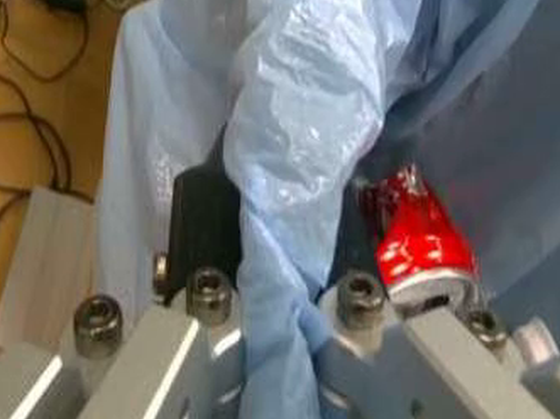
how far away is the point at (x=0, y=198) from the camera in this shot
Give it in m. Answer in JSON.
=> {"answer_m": 0.975}
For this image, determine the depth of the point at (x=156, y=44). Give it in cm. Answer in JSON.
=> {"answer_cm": 15.1}
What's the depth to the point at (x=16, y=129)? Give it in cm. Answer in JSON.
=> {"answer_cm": 105.8}
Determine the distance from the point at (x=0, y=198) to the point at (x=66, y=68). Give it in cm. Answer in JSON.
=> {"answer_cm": 31.5}
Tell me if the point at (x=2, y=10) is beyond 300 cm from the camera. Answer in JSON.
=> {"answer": false}
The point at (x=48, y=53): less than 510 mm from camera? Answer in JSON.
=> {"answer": false}
